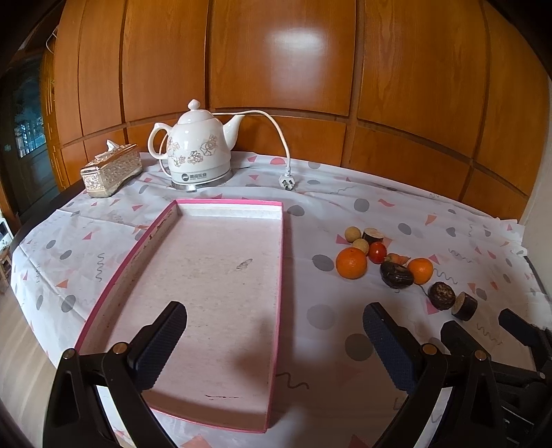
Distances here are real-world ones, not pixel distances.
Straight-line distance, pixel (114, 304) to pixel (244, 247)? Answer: ~18.2 cm
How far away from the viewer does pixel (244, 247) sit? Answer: ~27.9 cm
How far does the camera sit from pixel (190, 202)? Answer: ~33.1 cm
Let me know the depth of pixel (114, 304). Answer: ~18.0 cm
